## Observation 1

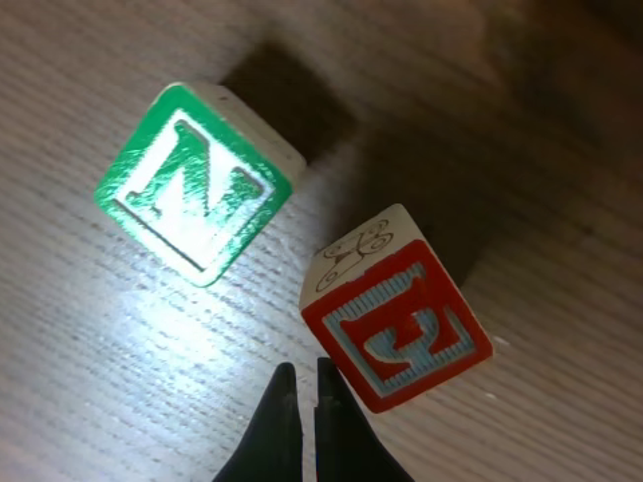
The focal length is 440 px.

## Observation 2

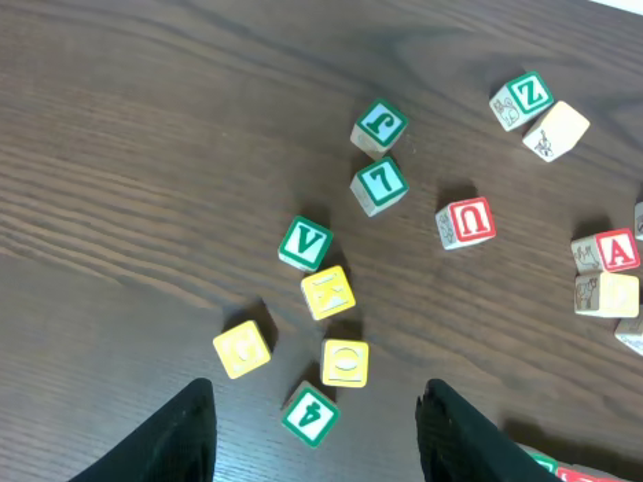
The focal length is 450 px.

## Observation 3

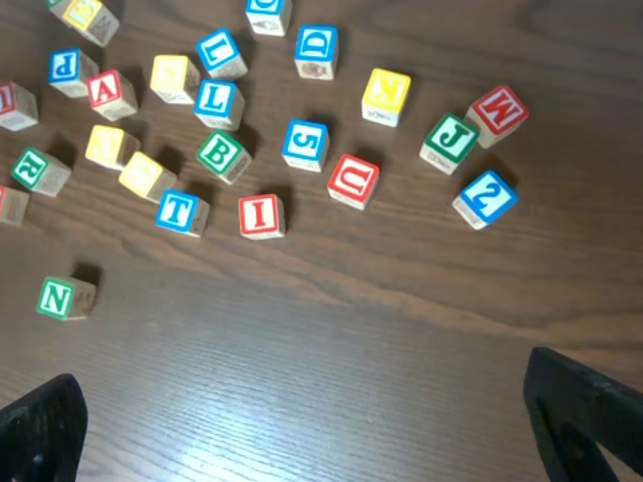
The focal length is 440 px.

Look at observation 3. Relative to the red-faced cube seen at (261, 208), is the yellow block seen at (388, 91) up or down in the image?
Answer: up
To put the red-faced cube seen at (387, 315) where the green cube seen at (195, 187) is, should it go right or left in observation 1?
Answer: left
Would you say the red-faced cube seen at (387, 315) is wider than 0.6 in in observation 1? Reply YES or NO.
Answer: YES
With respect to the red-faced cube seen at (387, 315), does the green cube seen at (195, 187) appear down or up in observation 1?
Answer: up
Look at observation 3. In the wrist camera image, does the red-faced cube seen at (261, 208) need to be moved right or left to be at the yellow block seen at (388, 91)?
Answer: right
